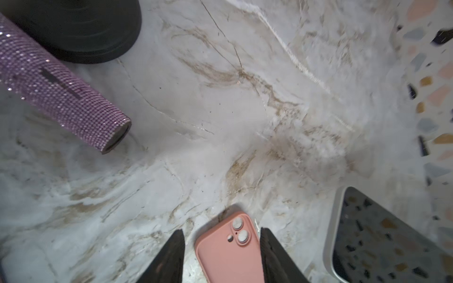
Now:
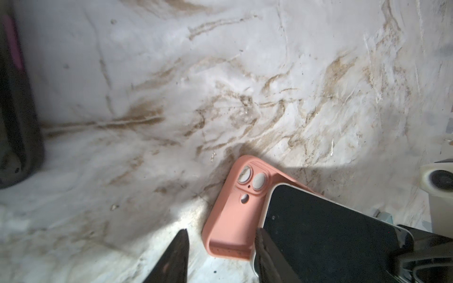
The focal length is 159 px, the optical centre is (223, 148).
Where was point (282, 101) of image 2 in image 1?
[190, 218]
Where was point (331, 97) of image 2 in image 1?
[239, 191]
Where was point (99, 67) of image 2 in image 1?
[50, 268]
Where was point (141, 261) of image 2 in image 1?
out of view
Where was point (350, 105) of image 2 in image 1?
[264, 185]
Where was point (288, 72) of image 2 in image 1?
[188, 197]
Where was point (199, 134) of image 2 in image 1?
[123, 273]
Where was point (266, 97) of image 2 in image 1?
[173, 224]
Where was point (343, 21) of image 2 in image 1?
[230, 136]
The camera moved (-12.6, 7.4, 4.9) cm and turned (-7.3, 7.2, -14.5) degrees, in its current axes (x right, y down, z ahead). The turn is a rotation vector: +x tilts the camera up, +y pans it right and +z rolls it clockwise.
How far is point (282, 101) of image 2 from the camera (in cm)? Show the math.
In image 1: (190, 218)
Lens distortion: small
Corrected for the turn = (190, 218) rotated by (7.3, -7.2, 14.5) degrees = (156, 185)
Parallax in x = 156 - 282 = -126 px
Pixels from centre = 156 - 223 = -67 px
Depth = (focal length * move right - pixels from centre * move ahead) / parallax = (159 * (-12.6) - (-67) * 4.9) / (-126) = (-2003.4 - (-328.3)) / (-126) = -1675.1 / (-126) = 13.3 cm
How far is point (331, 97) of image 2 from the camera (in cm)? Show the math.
In image 1: (239, 191)
Lens distortion: small
Corrected for the turn = (239, 191) rotated by (7.3, -7.2, 14.5) degrees = (211, 170)
Parallax in x = 211 - 331 = -120 px
Pixels from centre = 211 - 223 = -12 px
Depth = (focal length * move right - pixels from centre * move ahead) / parallax = (159 * (-12.6) - (-12) * 4.9) / (-120) = (-2003.4 - (-58.8)) / (-120) = -1944.6 / (-120) = 16.2 cm
